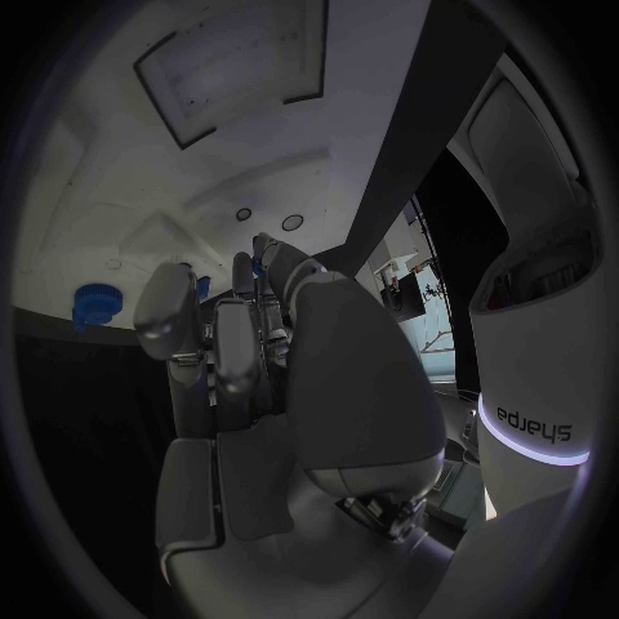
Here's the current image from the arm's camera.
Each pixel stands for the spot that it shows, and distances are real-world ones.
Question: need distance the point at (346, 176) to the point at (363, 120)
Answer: 4.7cm

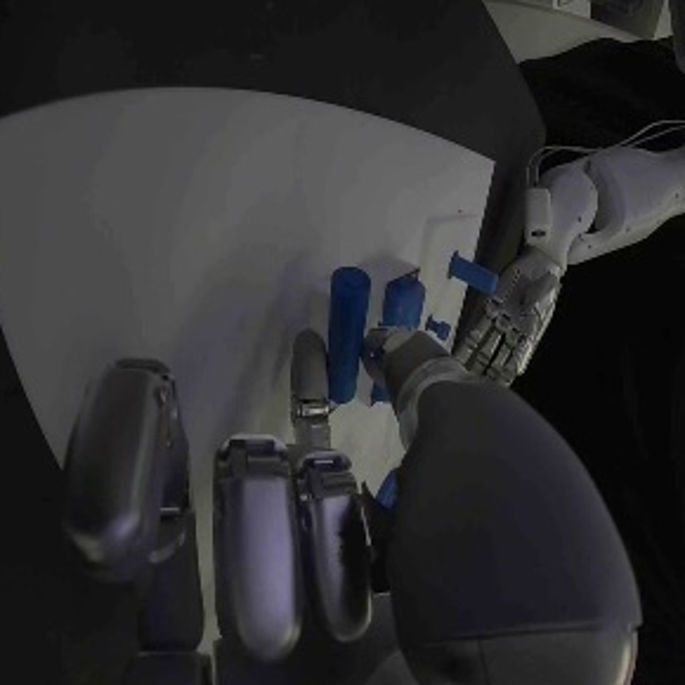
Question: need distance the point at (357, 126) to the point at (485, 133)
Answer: 19.9cm

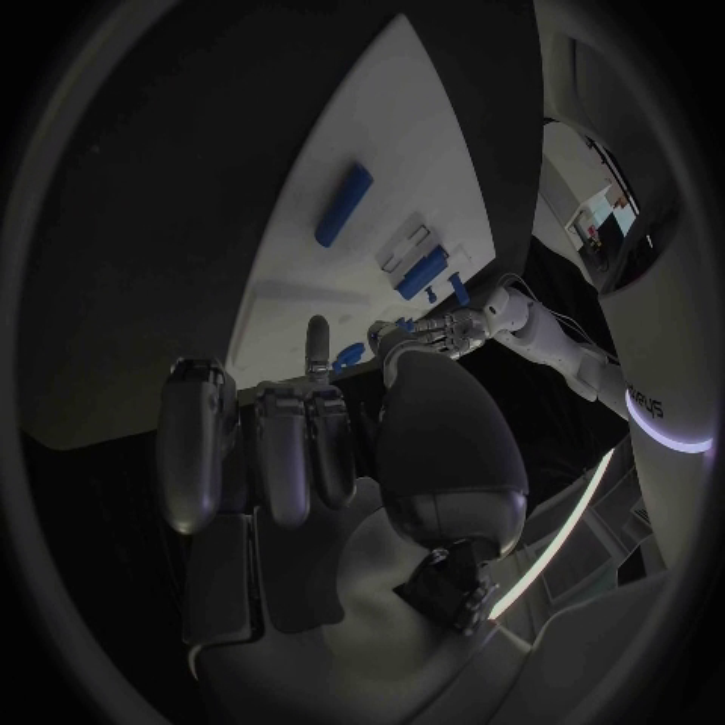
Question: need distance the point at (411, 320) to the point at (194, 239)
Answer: 36.9cm

